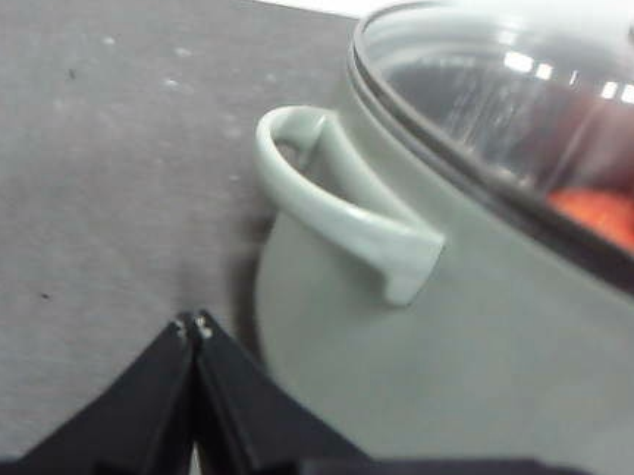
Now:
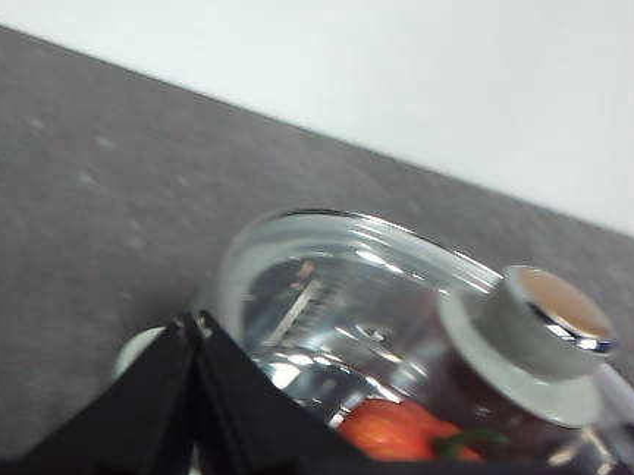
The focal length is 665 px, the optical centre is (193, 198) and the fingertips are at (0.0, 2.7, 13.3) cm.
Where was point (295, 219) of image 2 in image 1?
[406, 17]
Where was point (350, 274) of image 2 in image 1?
[493, 87]
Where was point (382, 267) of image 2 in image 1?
[528, 76]
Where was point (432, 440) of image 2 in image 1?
out of view
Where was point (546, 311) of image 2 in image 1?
out of view
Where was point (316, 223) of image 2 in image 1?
[436, 24]
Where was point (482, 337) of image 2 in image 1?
out of view
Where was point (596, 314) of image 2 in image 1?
out of view
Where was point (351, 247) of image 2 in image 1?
[491, 52]
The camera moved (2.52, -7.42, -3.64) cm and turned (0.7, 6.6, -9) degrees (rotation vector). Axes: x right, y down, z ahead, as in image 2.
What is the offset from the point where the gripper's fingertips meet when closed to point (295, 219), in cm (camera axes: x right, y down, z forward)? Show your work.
Same point in image 1: (406, 17)
Lens distortion: small
With the camera's turn undone = (406, 17) rotated by (-0.7, -6.6, 9) degrees = (348, 60)
Shift in y = 60 − 219 = -159 px
Pixels from centre = 60 − 198 = -138 px
Depth = (focal length × move down − pixels from centre × move ahead) ÷ shift = (665 × (-7.42) − (-138) × (-3.64)) ÷ (-159) = (-4934.3 − 502.32) ÷ (-159) = -5436.62 ÷ (-159) = 34.2 cm
Right of the camera = (x − centre x) × depth ÷ focal length = (295 − 193) × 34.2 ÷ 665 = 5.2 cm
Down from the camera = (y − centre y) × depth ÷ focal length = (219 − 198) × 34.2 ÷ 665 = 1.1 cm
From the fingertips = (right, down, depth) − fingertips = (5.2, 1.1, 34.2) − (0.0, 2.7, 13.3) = (5.2, -1.6, 20.9) cm
If I closed now, would that point be between the fingertips? no
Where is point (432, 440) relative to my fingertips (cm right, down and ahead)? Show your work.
Same point in image 1: out of view, so can't triangulate
Depth by eye ≈ 29.7 cm
Right of the camera = (x − centre x) × depth ÷ focal length = (432 − 193) × 29.7 ÷ 665 = 10.7 cm
Down from the camera = (y − centre y) × depth ÷ focal length = (440 − 198) × 29.7 ÷ 665 = 10.8 cm
From the fingertips = (right, down, depth) − fingertips = (10.7, 10.8, 29.7) − (0.0, 2.7, 13.3) = (10.7, 8.1, 16.4) cm
If I closed now, would that point be between the fingertips? no
